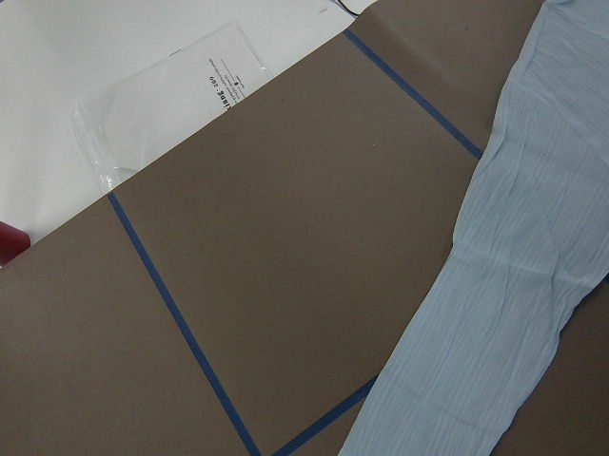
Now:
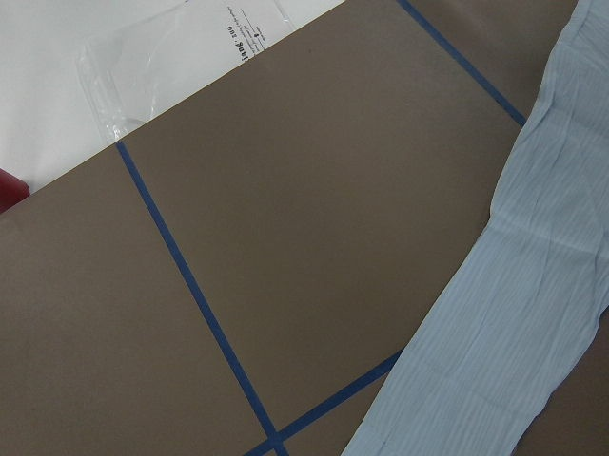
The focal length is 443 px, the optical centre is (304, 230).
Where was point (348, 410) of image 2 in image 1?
[330, 436]
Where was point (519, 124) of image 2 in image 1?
[476, 158]
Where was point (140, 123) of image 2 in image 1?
[131, 172]
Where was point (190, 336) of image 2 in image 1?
[181, 373]
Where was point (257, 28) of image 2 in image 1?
[236, 76]
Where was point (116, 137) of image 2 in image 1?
[109, 186]
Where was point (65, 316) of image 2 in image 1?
[64, 360]
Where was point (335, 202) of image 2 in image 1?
[310, 239]
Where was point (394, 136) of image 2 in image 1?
[362, 174]
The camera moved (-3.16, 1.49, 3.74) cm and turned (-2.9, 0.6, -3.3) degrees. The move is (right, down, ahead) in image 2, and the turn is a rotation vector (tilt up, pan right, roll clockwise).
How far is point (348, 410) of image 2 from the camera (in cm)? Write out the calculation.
In image 1: (330, 436)
Lens distortion: small
Without the rotation = (330, 436) rotated by (2.9, -0.6, 3.3) degrees = (314, 410)
Disparity in x = 314 − 348 = -34 px
Pixels from centre = 314 − 304 = 10 px
Depth = (focal length × move right − pixels from centre × move ahead) / disparity = (443 × (-3.16) − 10 × 3.74) / (-34) = (-1399.88 − 37.4) / (-34) = -1437.28 / (-34) = 42.3 cm
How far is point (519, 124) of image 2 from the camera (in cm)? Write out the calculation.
In image 1: (476, 158)
Lens distortion: small
Without the rotation = (476, 158) rotated by (2.9, -0.6, 3.3) degrees = (477, 145)
Disparity in x = 477 − 519 = -42 px
Pixels from centre = 477 − 304 = 173 px
Depth = (focal length × move right − pixels from centre × move ahead) / disparity = (443 × (-3.16) − 173 × 3.74) / (-42) = (-1399.88 − 647.02) / (-42) = -2046.9 / (-42) = 48.7 cm
